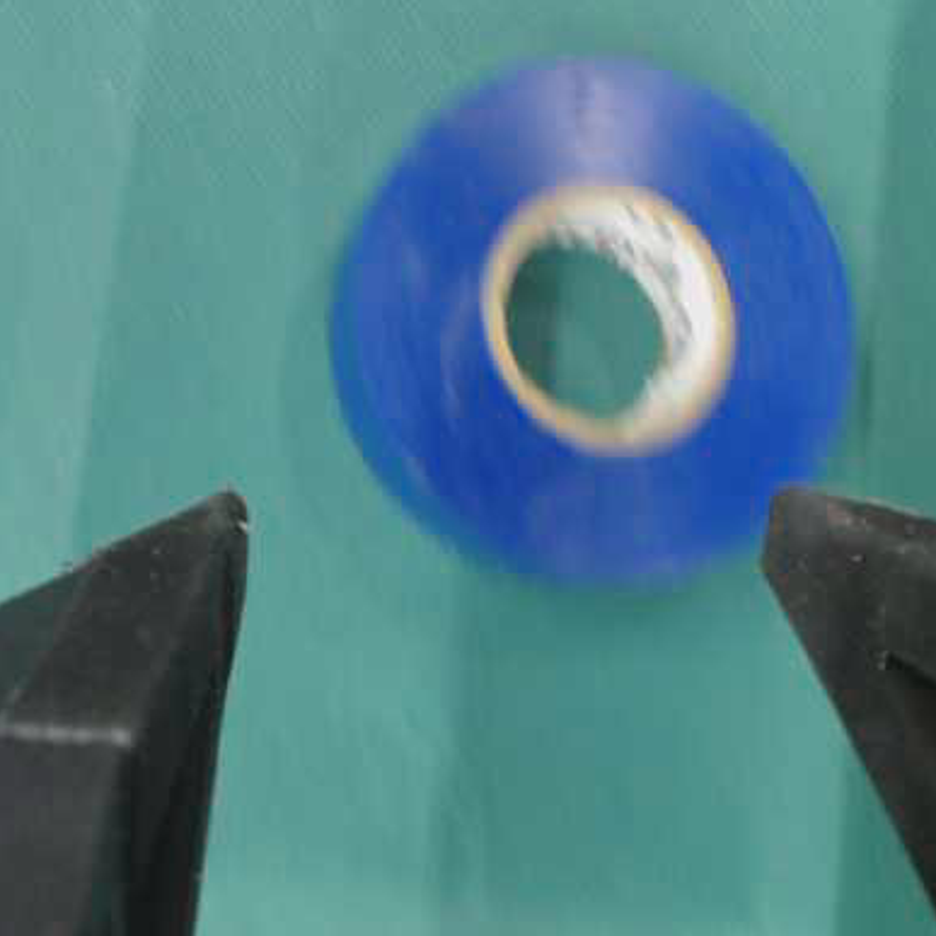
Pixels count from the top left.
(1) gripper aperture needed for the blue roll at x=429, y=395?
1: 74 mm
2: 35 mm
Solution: 1
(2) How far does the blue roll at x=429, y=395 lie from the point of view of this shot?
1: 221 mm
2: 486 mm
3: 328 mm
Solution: 1
